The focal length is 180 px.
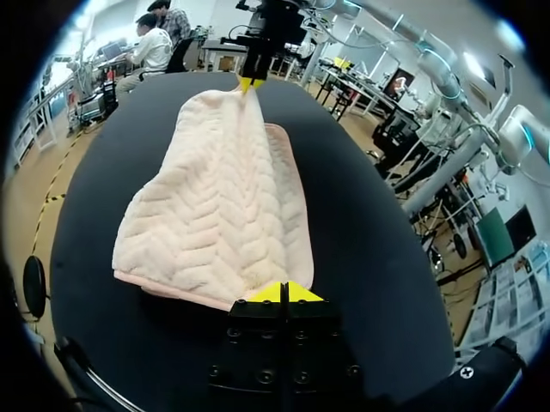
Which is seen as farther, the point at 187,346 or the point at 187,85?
the point at 187,85

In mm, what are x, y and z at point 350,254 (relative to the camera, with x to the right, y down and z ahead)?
(98, 59, 248)

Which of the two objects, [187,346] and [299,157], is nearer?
[187,346]

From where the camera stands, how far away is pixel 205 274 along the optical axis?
0.126 metres

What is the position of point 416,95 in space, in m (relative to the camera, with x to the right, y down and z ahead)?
(2.550, -2.266, 2.202)

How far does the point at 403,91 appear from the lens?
2.452m

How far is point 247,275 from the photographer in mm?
138

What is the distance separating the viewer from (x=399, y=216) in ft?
1.144

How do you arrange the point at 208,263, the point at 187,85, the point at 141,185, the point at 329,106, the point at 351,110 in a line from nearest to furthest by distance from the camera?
the point at 208,263, the point at 141,185, the point at 187,85, the point at 329,106, the point at 351,110

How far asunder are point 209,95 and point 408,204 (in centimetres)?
119.5

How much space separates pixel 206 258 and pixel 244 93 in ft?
0.889

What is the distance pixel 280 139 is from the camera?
315 millimetres

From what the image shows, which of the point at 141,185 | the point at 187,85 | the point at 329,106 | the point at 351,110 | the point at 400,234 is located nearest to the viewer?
the point at 141,185

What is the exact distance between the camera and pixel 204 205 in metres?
0.154

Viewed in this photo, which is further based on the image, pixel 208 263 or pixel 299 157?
pixel 299 157

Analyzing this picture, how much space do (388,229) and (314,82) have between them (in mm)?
5033

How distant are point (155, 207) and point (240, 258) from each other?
0.288 ft

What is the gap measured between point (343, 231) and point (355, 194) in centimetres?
10.2

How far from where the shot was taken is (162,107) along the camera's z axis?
31.2 cm

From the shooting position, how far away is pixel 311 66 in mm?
1790

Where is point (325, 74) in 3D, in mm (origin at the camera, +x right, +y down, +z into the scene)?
(1153, -3814, 3783)

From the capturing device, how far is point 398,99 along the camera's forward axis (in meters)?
2.654

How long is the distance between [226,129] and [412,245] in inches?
15.88
